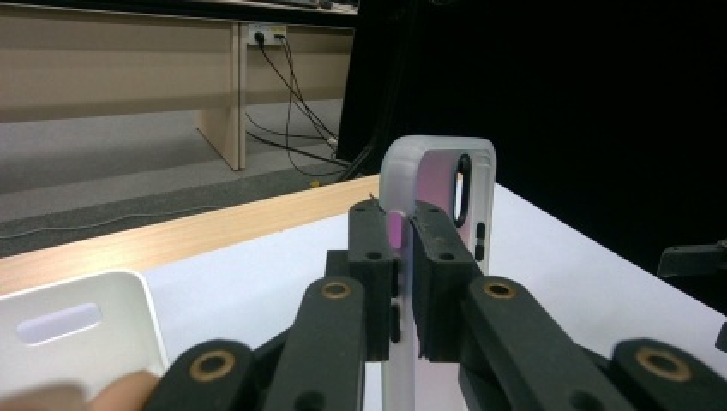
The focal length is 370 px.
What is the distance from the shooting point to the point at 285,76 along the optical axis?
65.25 inches

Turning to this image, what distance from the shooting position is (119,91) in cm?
135.8

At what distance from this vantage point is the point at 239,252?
403 mm

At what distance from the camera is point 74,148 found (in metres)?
1.75

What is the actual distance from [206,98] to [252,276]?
1.40 m

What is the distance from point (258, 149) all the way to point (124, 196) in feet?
2.32

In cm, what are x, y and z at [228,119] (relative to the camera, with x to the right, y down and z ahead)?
(-62.1, -40.3, 171.7)

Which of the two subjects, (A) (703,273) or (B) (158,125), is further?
(B) (158,125)

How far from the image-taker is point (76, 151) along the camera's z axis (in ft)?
5.68

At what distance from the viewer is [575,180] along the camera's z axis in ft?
3.50

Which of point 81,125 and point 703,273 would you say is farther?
point 81,125

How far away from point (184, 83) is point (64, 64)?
1.228ft

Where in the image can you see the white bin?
[81,329]

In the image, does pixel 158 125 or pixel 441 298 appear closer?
pixel 441 298

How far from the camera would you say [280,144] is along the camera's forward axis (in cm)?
209.8

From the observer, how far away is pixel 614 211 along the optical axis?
1.00 m

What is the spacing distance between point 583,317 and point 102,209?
1.63m

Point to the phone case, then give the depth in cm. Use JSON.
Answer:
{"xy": [439, 184], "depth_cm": 13.3}

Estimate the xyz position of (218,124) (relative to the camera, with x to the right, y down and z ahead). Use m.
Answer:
(-0.714, -0.404, 1.830)
